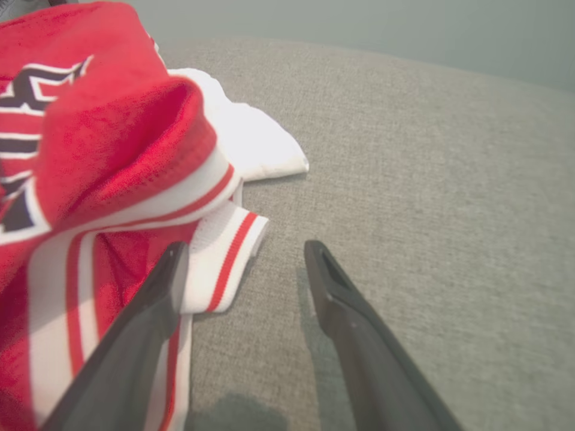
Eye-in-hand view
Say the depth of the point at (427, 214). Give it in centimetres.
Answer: 13.3 centimetres
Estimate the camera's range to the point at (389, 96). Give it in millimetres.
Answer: 191 millimetres
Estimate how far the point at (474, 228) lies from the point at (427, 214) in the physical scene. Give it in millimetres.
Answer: 19 millimetres
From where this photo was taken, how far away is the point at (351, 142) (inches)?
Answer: 6.3 inches
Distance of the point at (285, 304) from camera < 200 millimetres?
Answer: Yes
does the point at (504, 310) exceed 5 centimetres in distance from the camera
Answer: Yes
